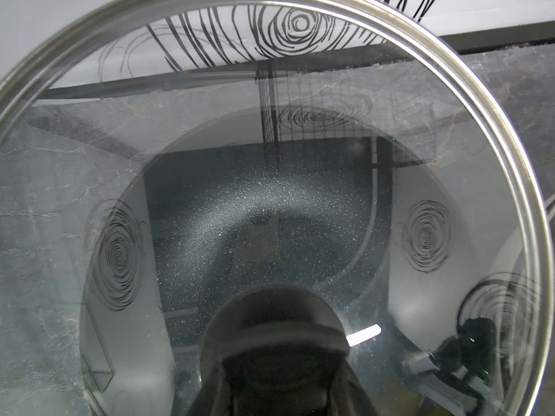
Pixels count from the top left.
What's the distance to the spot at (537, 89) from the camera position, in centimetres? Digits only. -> 28.8
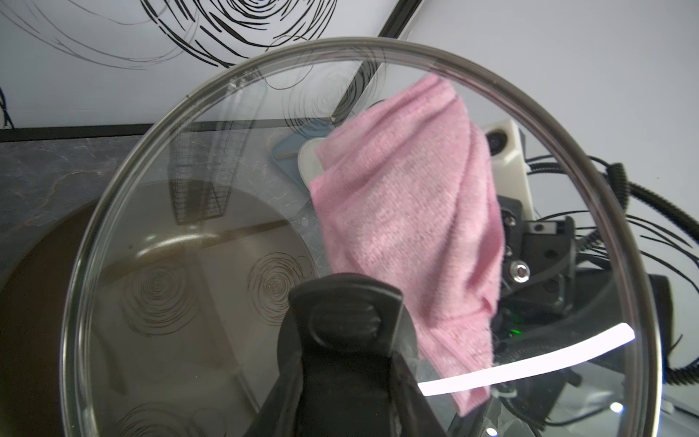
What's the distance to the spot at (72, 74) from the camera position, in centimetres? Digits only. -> 33.7
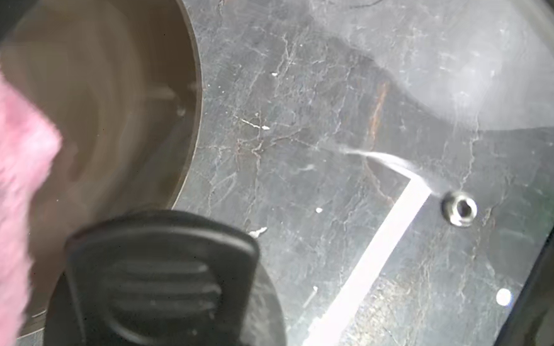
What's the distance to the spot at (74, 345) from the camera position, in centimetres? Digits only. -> 8.1
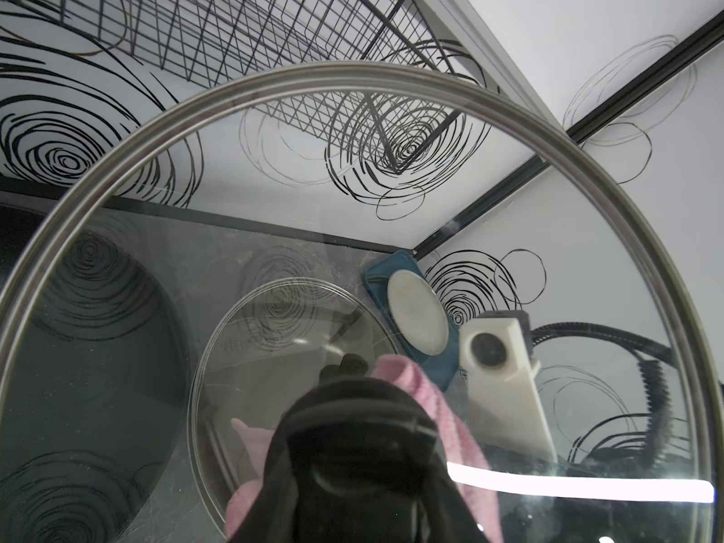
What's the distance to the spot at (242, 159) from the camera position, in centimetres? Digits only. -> 47.4
